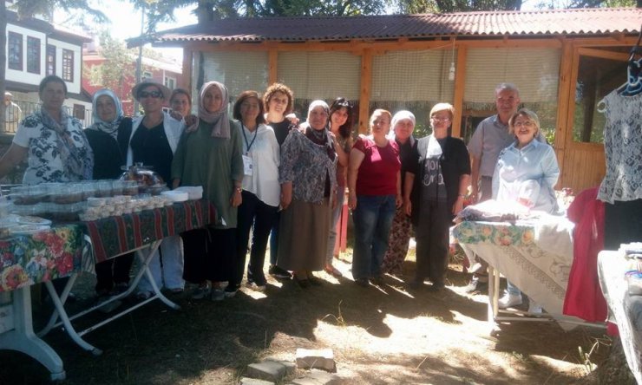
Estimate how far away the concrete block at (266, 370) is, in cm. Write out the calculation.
Edge pixels: (246, 370), (287, 373)
Physical size ≈ 23.3 cm
Size in the image = sqrt((287 - 246)^2 + (373 - 370)^2) = 41 px
Focal length ≈ 520 px
Distance = focal length * physical size / size in the image = 520 * 23.3 / 41 = 295.5 cm
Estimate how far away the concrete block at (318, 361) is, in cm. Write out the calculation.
Edge pixels: (295, 360), (335, 360)
Physical size ≈ 23.9 cm
Size in the image = 335 - 295 = 40 px
Distance = focal length * physical size / size in the image = 520 * 23.9 / 40 = 310.7 cm
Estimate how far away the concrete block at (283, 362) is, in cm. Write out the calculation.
Edge pixels: (264, 359), (295, 369)
Physical size ≈ 19.0 cm
Size in the image = sqrt((295 - 264)^2 + (369 - 359)^2) = 33 px
Distance = focal length * physical size / size in the image = 520 * 19.0 / 33 = 299.4 cm
